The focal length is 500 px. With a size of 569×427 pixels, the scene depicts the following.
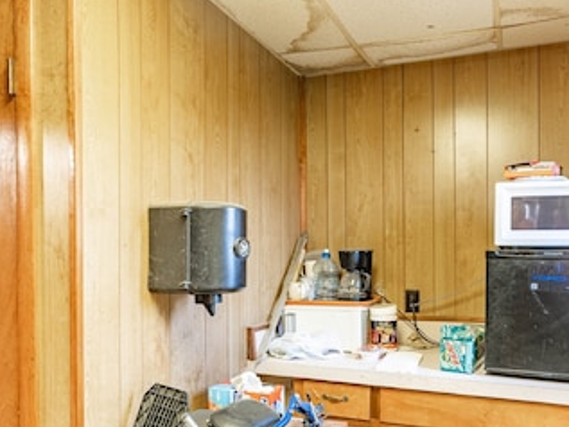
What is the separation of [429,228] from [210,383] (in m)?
1.43

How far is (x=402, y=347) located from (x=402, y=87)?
1.43 metres

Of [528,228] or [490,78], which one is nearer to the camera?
[528,228]

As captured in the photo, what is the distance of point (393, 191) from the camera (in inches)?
111

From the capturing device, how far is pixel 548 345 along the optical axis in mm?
1858

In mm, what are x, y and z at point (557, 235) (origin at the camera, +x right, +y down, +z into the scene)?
(1072, 91, 1913)

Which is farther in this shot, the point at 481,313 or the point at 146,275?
the point at 481,313

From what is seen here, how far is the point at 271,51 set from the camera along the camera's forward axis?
2705mm

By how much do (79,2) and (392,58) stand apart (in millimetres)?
1710

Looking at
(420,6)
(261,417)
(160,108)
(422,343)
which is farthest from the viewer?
(422,343)

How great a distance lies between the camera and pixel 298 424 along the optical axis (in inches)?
70.9

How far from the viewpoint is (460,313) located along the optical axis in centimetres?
260

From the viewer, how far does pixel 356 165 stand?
2911 millimetres

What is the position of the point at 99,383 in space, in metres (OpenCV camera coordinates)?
(-0.54, 0.50, 1.48)

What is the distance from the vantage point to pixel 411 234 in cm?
276

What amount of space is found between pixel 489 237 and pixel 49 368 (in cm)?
212

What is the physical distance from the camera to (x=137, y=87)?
1727mm

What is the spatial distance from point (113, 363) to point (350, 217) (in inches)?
66.6

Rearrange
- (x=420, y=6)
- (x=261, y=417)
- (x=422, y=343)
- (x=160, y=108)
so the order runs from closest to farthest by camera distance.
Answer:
(x=261, y=417), (x=160, y=108), (x=420, y=6), (x=422, y=343)

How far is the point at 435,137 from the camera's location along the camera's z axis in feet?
9.03

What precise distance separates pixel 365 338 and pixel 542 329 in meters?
0.88

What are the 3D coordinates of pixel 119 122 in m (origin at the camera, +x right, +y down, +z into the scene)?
(-0.51, -0.27, 1.64)

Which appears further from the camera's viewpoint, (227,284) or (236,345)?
(236,345)
